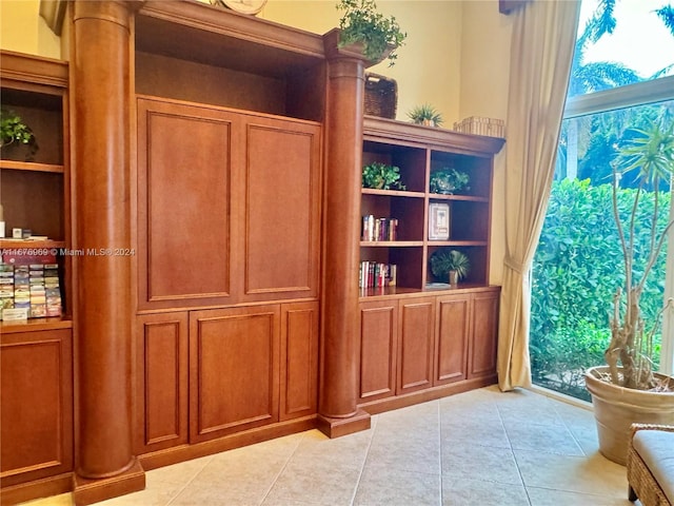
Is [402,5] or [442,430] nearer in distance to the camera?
[442,430]

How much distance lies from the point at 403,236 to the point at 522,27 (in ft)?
6.61

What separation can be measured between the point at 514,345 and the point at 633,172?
1.60 metres

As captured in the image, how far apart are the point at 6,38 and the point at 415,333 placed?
3238 millimetres

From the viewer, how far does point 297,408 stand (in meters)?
3.00

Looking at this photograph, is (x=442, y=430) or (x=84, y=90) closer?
(x=84, y=90)

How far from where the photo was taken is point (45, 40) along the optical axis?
8.59 feet

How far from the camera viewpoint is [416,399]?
354 cm

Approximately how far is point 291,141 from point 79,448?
2.07 metres

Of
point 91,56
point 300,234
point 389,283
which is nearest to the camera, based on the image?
point 91,56

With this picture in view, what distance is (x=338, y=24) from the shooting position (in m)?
3.65

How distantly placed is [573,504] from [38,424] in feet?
8.89

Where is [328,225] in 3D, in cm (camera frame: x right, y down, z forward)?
(-6, -18, 295)

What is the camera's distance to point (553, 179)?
3.59m

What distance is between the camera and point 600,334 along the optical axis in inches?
138

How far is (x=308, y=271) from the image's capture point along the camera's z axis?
2971 mm

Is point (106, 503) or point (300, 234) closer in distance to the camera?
point (106, 503)

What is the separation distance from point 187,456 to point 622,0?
4352mm

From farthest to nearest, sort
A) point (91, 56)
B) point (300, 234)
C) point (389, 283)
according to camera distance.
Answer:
point (389, 283)
point (300, 234)
point (91, 56)

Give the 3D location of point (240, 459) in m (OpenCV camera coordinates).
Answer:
(-0.57, 1.22, 2.65)

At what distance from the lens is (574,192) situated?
3631 mm

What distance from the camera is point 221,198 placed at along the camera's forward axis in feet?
8.61

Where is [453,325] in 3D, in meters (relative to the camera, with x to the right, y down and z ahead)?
(0.97, 0.60, 3.72)
